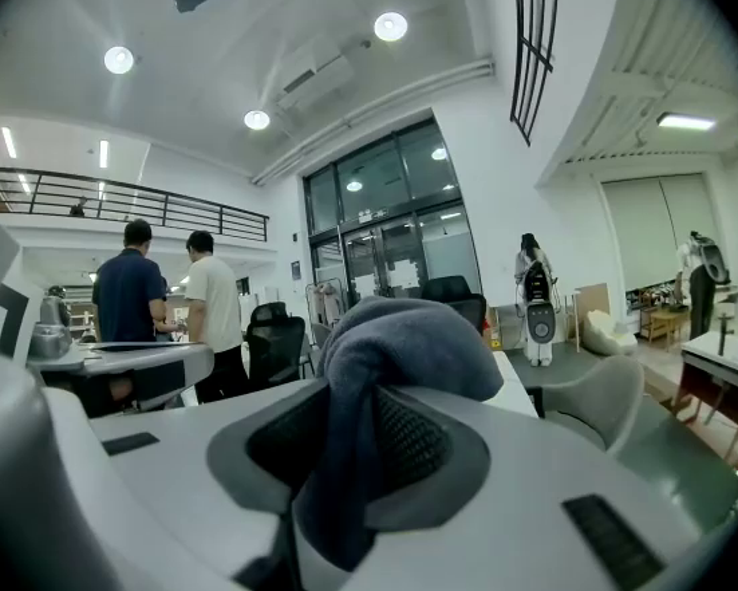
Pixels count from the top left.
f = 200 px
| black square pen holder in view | no |
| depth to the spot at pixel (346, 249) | 429 centimetres |
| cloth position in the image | (393, 338) |
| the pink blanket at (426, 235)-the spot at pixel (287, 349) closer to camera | not found |
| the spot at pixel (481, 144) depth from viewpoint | 272 centimetres |
